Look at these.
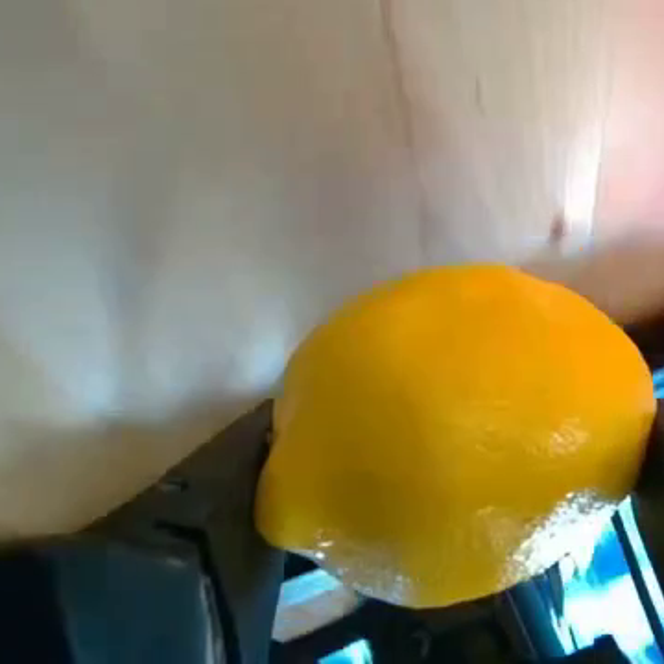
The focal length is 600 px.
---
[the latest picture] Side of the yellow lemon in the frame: right.
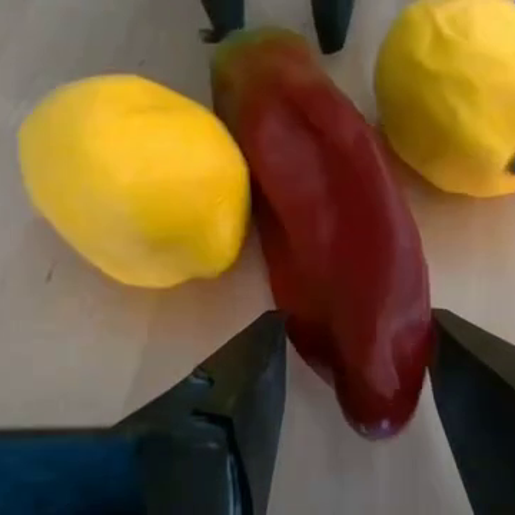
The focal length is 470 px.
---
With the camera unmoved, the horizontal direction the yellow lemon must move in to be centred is right.
